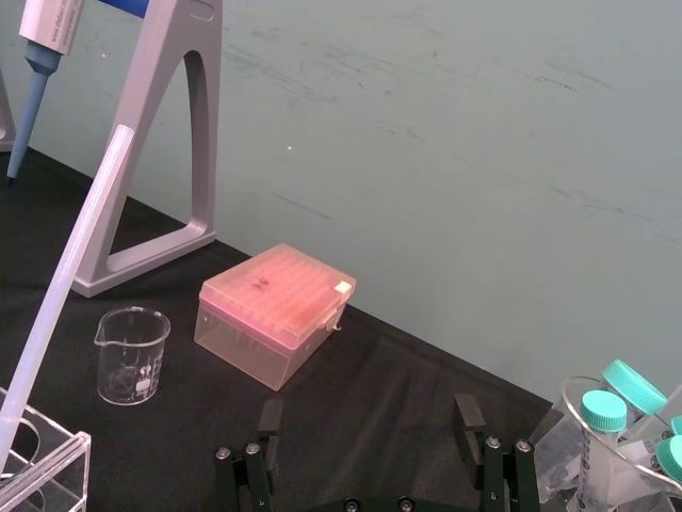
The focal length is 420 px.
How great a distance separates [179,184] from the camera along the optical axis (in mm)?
790

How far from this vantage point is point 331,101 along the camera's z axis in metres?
0.659

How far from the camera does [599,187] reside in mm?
582

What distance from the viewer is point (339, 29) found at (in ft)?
2.032

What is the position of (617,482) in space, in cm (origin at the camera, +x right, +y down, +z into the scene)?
(14.9, 12.1, 22.8)

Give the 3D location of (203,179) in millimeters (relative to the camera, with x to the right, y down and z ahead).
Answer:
(-141, -82, 416)

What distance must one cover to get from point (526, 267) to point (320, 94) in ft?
1.383

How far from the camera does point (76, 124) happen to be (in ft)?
2.707

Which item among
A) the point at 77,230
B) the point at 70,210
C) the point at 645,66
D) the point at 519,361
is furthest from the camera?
the point at 519,361

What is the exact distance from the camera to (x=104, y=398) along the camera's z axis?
25.5 centimetres

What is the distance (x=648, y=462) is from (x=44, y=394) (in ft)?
1.133

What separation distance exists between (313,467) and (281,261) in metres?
0.171

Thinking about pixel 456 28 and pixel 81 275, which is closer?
pixel 81 275

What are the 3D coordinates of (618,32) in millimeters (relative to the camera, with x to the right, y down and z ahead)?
(342, -289, 521)

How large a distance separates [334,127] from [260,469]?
0.602 meters

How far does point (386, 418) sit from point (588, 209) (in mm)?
462

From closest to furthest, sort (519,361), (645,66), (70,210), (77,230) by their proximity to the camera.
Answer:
(77,230), (70,210), (645,66), (519,361)

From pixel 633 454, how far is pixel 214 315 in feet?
0.907

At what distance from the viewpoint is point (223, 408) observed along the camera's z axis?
28.0 cm

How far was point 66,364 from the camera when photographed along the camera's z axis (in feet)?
0.883

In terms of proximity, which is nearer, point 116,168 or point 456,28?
point 116,168

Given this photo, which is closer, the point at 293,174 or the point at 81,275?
the point at 81,275

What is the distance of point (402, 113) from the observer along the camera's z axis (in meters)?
0.632
